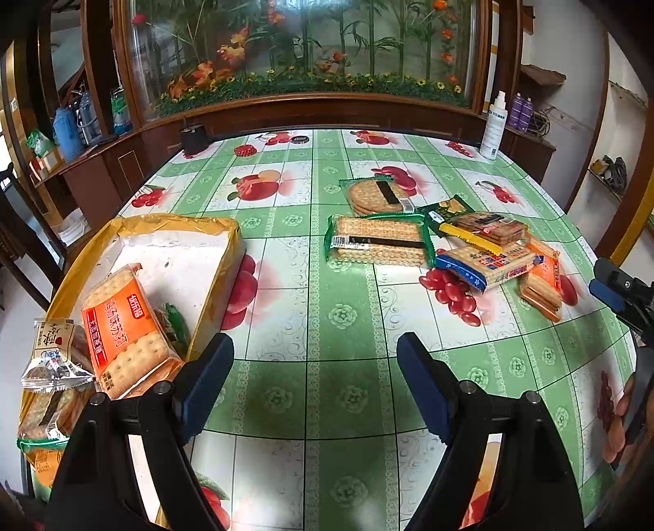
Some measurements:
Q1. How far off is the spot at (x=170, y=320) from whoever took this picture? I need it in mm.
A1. roughly 180mm

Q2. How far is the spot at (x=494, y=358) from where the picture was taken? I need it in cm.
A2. roughly 16.0cm

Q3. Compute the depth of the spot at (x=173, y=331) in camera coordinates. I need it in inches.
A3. roughly 6.8in

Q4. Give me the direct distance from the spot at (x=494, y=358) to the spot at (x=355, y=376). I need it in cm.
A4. roughly 12.0cm

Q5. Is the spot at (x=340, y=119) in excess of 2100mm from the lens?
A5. no

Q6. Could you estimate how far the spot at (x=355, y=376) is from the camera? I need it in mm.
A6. roughly 164mm

